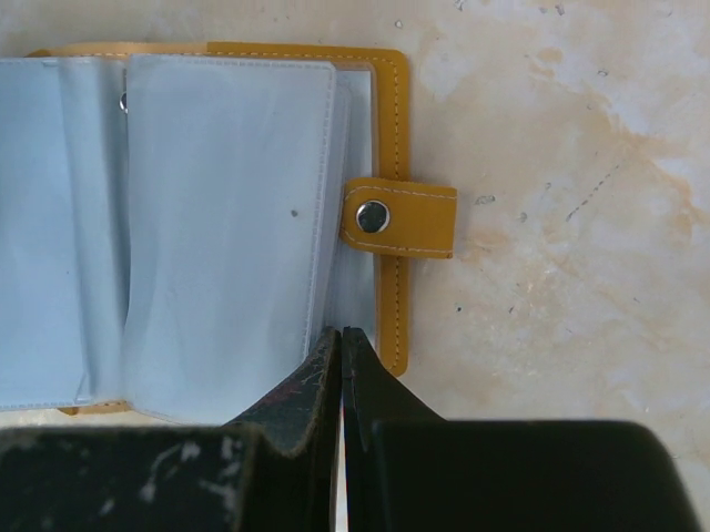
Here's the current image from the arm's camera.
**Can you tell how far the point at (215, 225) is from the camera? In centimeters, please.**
13.5 cm

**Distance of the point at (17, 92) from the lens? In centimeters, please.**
12.5 cm

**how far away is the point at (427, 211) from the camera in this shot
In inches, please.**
5.5 in

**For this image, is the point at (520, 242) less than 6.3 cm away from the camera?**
nope

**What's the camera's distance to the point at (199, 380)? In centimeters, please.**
14.0 cm

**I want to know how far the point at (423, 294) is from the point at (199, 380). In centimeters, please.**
7.5 cm

